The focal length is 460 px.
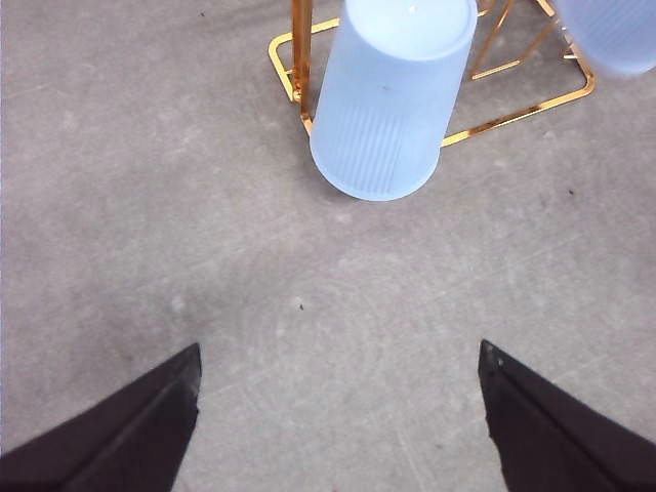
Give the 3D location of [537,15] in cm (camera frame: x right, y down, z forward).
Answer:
(16.7, -19.6, 40.0)

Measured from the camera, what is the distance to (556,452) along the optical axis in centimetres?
8.7

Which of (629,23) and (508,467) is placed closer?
(508,467)

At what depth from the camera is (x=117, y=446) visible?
3.27 inches

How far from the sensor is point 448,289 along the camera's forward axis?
32.5 centimetres

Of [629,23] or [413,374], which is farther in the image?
[413,374]

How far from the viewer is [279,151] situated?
345 millimetres

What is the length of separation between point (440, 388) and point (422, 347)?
2.8 cm

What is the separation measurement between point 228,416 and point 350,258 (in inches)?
5.05

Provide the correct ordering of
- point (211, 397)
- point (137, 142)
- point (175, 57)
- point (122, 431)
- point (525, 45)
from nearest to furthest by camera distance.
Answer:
point (122, 431) → point (211, 397) → point (137, 142) → point (175, 57) → point (525, 45)

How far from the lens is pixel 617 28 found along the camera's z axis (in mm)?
232

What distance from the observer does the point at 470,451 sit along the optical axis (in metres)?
0.295

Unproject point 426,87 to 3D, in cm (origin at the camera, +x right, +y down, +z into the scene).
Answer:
(3.9, -7.1, 21.1)

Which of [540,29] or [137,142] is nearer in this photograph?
[137,142]

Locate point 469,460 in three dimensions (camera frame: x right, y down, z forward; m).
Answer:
(0.081, 0.135, 0.294)

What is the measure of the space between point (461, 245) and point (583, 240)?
0.302ft

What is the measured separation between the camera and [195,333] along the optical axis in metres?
0.302

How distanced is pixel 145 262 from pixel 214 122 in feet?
0.377

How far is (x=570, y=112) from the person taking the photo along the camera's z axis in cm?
37.5

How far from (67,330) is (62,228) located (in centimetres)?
7.0

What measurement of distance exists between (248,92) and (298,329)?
18.4 cm

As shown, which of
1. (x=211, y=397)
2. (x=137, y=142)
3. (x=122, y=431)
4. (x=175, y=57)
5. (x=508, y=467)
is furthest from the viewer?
(x=175, y=57)

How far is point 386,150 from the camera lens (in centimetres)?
24.9
